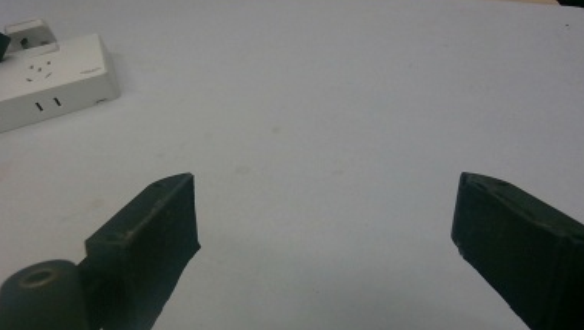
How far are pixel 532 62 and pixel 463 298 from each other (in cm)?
23.8

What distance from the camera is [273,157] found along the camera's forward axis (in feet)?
0.69

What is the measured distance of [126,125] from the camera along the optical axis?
0.25 m

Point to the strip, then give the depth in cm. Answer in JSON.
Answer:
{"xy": [39, 82], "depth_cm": 25.6}

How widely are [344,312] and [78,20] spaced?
0.48 m

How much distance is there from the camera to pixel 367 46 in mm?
317

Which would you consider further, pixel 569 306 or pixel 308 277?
pixel 308 277

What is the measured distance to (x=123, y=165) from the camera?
8.51 inches

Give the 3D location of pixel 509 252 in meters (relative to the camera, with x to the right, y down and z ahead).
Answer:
(0.049, 0.020, 0.074)

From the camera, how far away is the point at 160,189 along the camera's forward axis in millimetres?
84

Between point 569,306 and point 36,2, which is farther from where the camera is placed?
point 36,2

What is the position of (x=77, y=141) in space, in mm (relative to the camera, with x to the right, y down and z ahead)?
(-153, -16, 238)

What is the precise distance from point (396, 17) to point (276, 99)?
197 mm

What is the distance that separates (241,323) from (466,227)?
0.10 m

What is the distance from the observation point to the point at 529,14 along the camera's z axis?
350 mm

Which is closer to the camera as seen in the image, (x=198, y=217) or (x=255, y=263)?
(x=255, y=263)

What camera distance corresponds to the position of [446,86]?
259mm

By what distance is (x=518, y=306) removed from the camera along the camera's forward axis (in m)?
0.07
